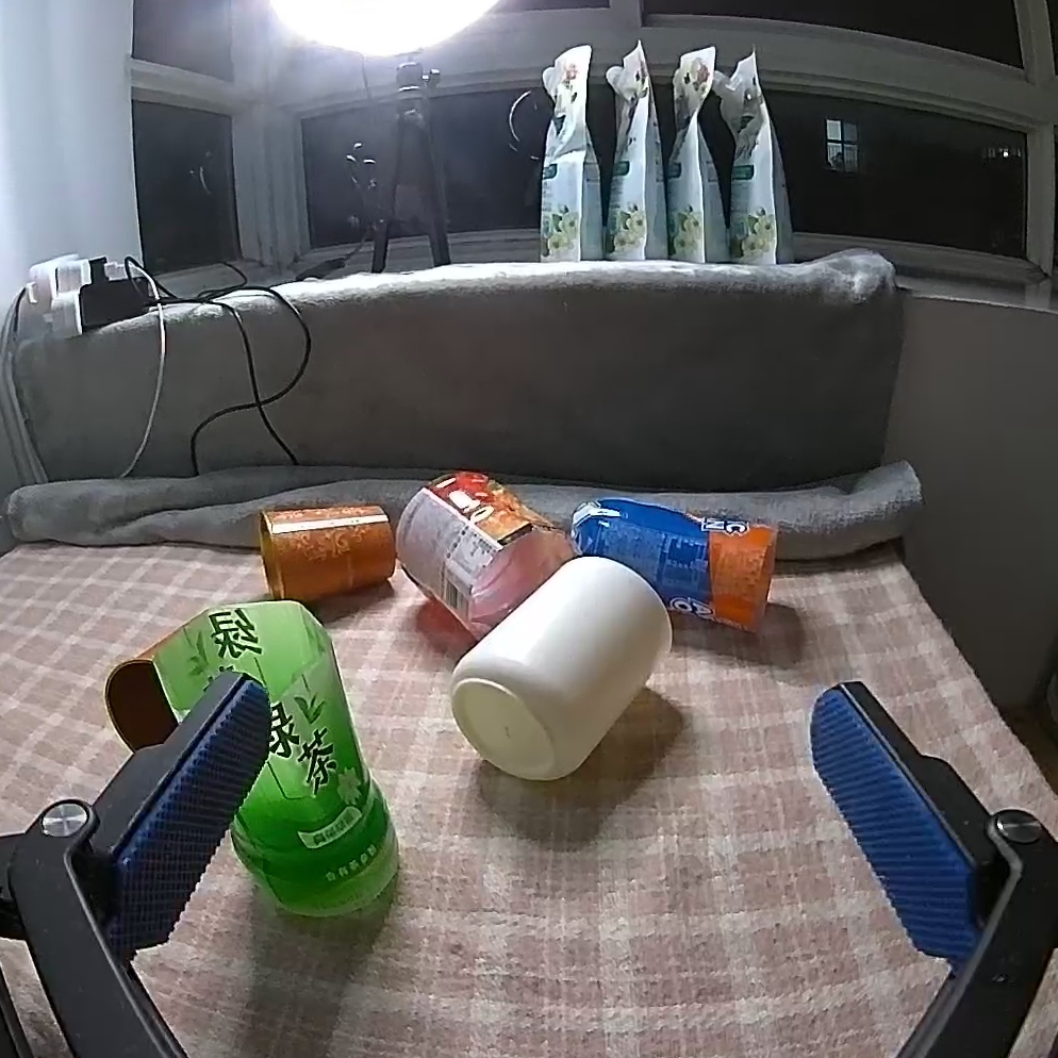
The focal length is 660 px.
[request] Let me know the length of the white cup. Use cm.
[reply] 11.2 cm
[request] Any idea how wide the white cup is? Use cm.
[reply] 6.7 cm
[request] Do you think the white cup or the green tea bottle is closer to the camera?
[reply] the green tea bottle
